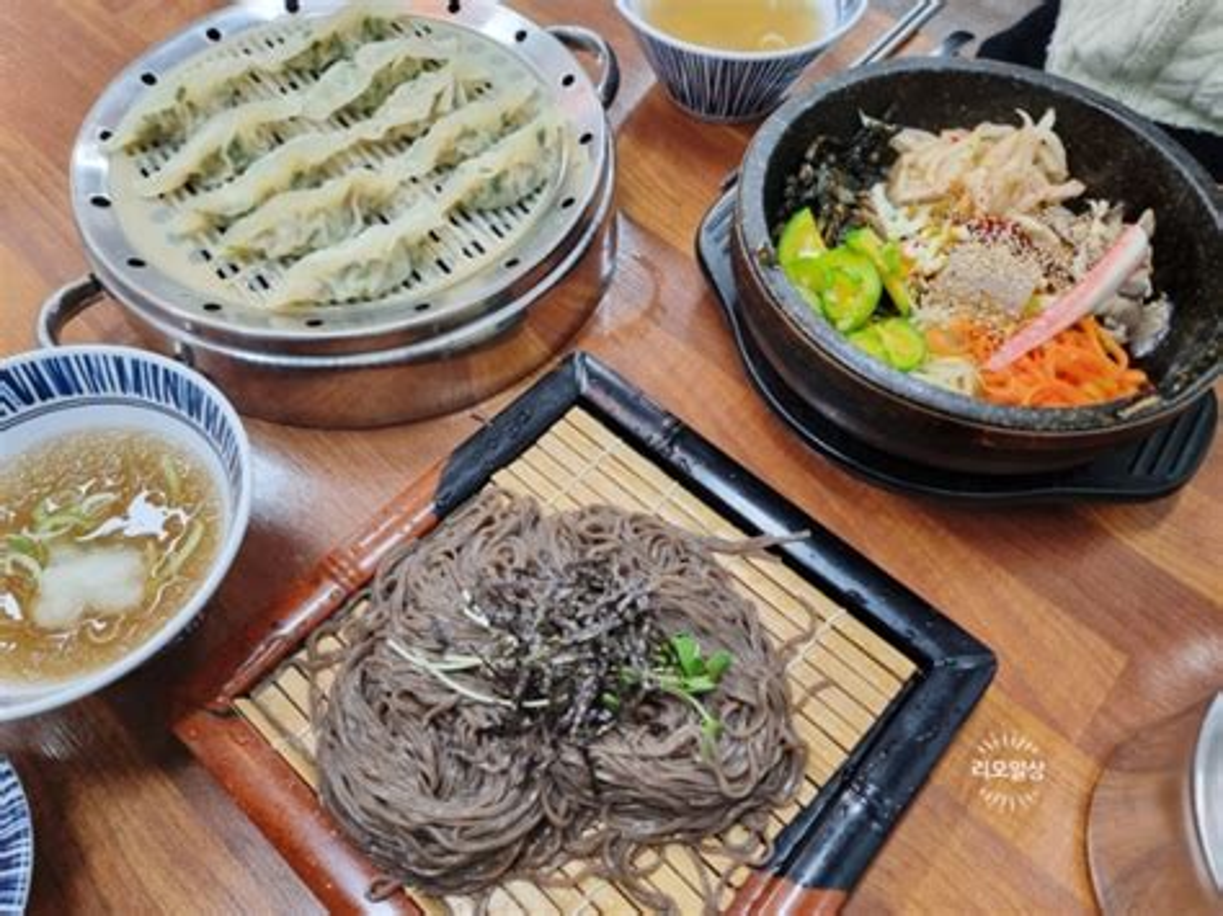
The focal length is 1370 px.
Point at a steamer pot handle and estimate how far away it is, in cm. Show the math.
Pixel: (599, 58)
Endpoints: (568, 27), (617, 94)
Apparent span = √((617 - 568)² + (94 - 27)²) = 83 px
Real span ≈ 4.0 cm
Distance = focal length × real span / apparent span = 1370 × 4.0 / 83 = 66.0 cm
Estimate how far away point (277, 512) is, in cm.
56.3
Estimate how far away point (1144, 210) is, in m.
0.596
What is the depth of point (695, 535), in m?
0.544
